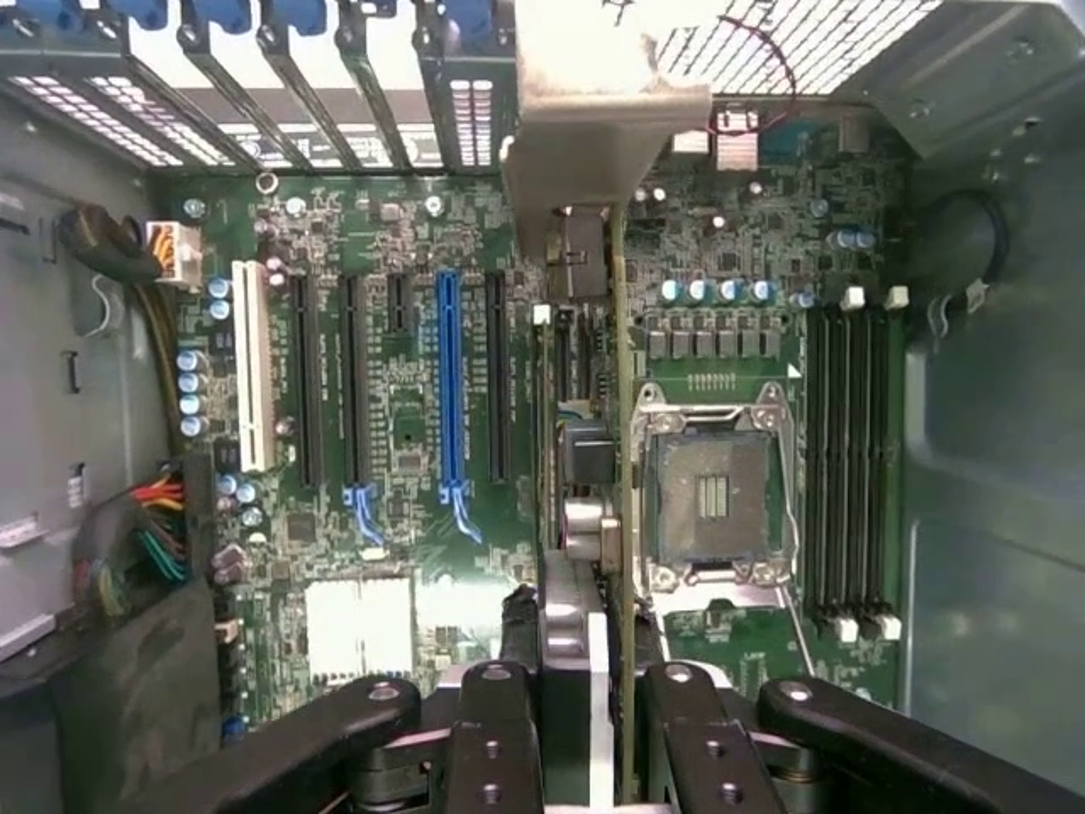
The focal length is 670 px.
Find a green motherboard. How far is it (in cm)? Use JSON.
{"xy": [390, 239], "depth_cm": 28.5}
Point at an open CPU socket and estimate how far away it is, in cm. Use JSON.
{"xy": [711, 502], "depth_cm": 30.1}
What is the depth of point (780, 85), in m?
0.25
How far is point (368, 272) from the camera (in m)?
0.28
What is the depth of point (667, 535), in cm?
30.0
